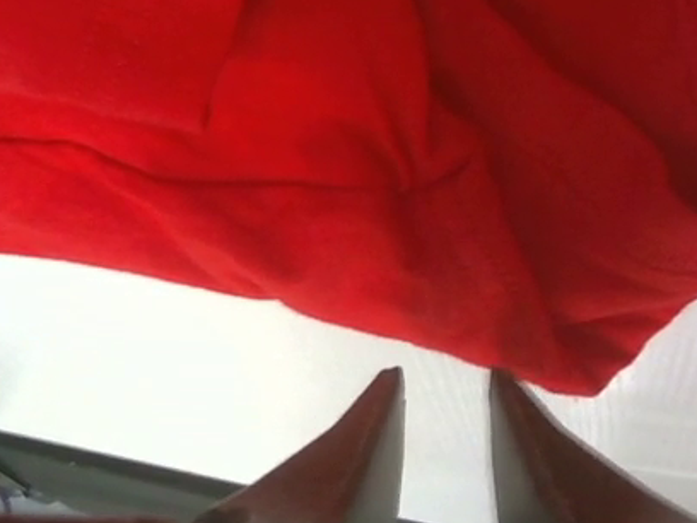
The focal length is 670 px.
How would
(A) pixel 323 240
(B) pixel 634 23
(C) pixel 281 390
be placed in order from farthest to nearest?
(C) pixel 281 390
(A) pixel 323 240
(B) pixel 634 23

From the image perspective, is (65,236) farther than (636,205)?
Yes

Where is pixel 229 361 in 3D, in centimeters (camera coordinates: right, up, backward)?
(-4.6, -4.2, -27.5)

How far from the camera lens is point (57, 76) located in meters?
0.144

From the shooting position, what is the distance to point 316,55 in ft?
0.433

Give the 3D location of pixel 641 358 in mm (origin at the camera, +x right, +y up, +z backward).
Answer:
(91, -30, -196)

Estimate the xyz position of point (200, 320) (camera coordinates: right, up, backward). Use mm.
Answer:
(-53, -23, -257)

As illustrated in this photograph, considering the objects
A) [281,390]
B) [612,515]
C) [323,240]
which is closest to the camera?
[612,515]

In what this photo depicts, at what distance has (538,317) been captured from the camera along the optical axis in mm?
156

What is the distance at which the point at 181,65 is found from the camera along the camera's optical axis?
139 mm

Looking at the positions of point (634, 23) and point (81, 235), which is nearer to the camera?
point (634, 23)

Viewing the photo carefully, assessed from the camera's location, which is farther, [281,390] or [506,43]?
[281,390]

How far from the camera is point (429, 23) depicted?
12.3 centimetres

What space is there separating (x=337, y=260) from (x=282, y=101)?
4.0 cm

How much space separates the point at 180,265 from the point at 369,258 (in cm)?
6.1

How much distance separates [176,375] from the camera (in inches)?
11.77

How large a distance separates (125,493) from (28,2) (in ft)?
1.259

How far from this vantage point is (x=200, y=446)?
0.357m

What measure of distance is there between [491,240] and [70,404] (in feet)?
0.948

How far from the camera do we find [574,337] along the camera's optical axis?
161mm

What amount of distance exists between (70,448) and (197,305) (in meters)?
0.224

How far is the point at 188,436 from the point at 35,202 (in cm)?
19.1

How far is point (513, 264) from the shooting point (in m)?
0.150
